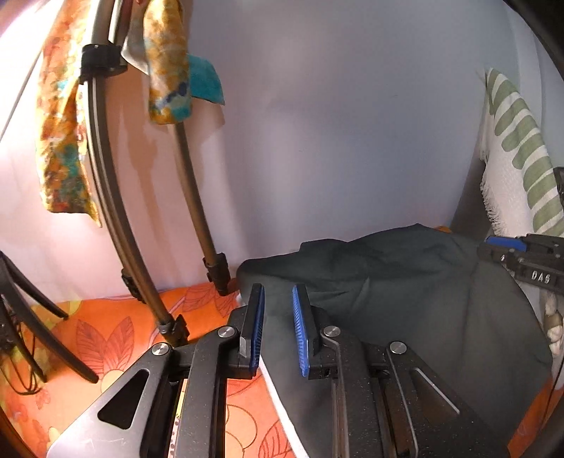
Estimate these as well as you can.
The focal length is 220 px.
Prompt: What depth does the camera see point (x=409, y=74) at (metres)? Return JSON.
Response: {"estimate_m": 0.201}

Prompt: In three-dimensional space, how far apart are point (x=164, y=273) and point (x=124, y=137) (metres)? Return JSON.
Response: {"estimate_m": 0.173}

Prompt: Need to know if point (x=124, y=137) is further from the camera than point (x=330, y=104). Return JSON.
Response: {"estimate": false}

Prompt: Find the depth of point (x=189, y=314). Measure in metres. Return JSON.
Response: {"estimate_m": 0.218}

